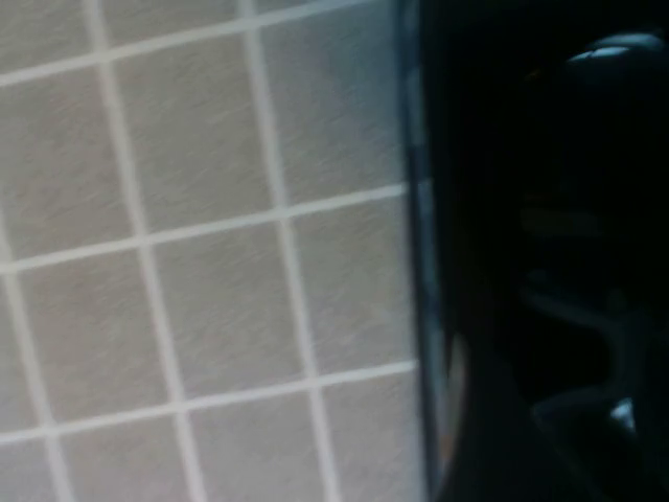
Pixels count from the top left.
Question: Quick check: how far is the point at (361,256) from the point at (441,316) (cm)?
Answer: 3 cm

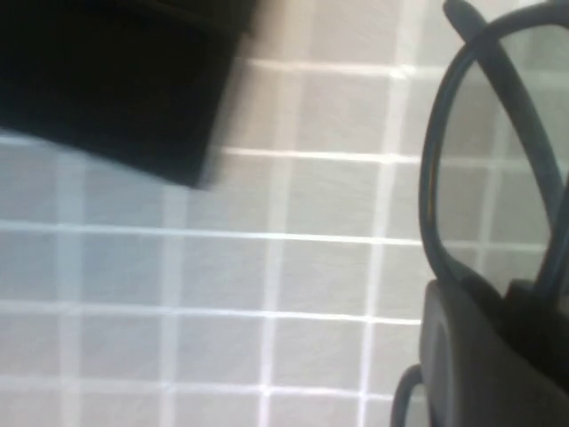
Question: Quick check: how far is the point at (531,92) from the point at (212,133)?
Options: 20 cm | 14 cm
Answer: 14 cm

